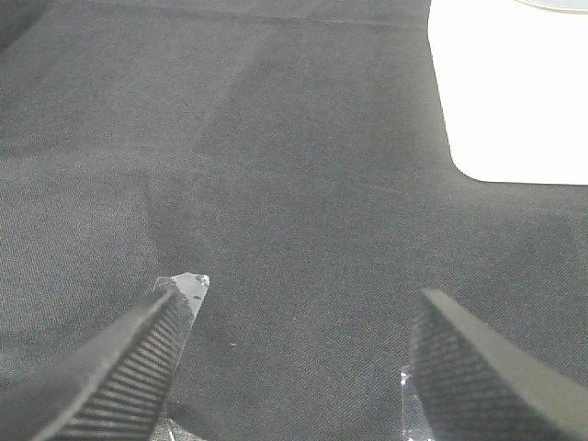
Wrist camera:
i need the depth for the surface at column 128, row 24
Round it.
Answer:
66 cm, roughly.
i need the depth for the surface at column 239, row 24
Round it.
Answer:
65 cm, roughly.
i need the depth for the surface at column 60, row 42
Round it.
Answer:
63 cm, roughly.
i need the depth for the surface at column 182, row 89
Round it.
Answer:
56 cm, roughly.
